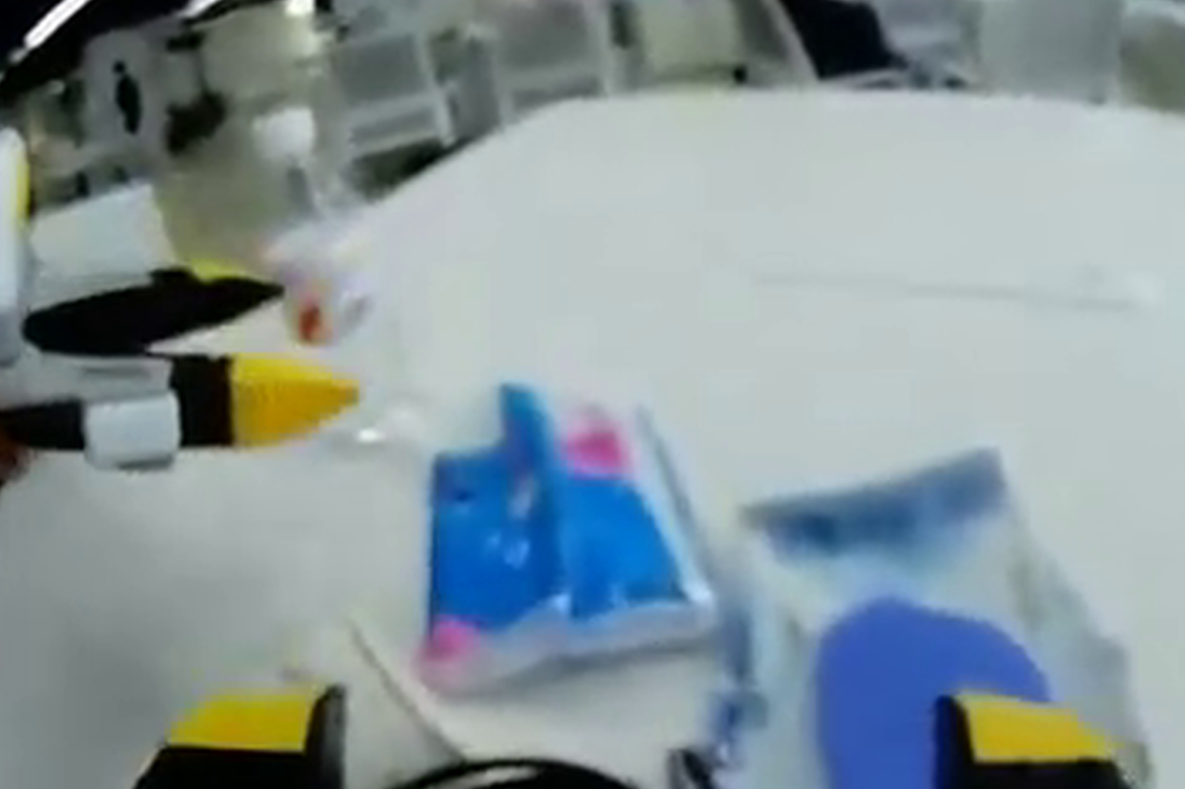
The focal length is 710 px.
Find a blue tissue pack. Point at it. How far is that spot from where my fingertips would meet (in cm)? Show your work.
Where the fingertips would meet: pixel (684, 675), depth ≈ 12.8 cm
Blue tissue pack: pixel (569, 559), depth ≈ 23.8 cm
Ahead = object depth - fingertip depth = 23.8 - 12.8 = 11.0 cm
Right of the fingertips ≈ -3.1 cm
Down from the fingertips ≈ 0.4 cm
Total distance = √(ahead² + right² + down²) = √(11.0² + (-3.1)² + 0.4²) = 11.4 cm
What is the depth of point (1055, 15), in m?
1.706
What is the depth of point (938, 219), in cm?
49.1
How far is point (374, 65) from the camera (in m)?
2.627
